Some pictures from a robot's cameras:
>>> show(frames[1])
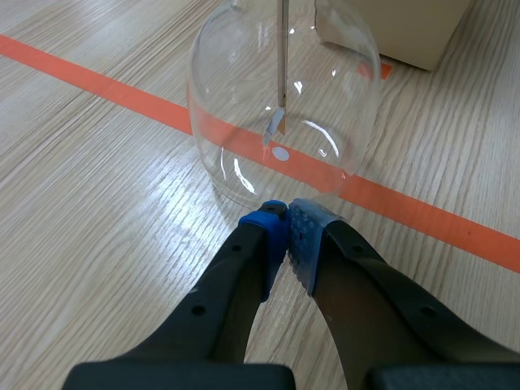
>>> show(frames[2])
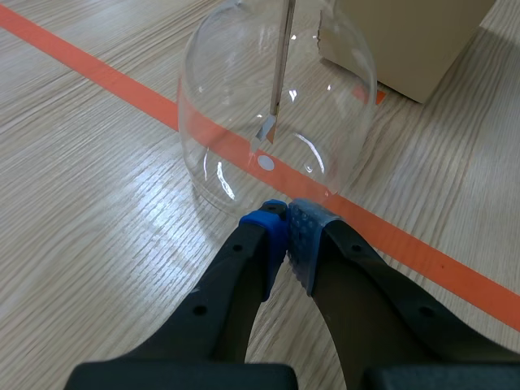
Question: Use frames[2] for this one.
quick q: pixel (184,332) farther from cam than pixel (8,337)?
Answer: No.

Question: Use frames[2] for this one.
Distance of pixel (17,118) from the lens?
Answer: 8.0 in.

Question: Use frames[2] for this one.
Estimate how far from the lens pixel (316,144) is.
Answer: 8.6 in.

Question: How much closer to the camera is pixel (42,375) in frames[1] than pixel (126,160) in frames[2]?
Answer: 2.0 in.

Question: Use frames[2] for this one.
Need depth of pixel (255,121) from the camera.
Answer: 9.6 in.

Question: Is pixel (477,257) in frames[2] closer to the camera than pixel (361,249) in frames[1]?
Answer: No.

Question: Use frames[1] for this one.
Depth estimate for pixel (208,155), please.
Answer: 8.0 in.

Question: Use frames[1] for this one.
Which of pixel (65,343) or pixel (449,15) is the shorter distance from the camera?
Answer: Pixel (65,343).

